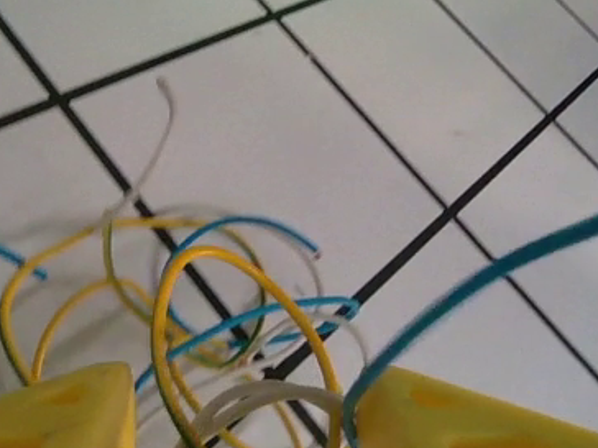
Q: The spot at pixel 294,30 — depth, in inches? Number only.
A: 9.9
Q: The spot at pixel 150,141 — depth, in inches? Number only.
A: 7.6
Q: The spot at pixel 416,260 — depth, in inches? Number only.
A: 8.8
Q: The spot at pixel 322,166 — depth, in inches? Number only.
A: 8.8
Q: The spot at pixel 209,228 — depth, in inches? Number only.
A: 7.4
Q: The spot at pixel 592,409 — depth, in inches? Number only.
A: 9.0
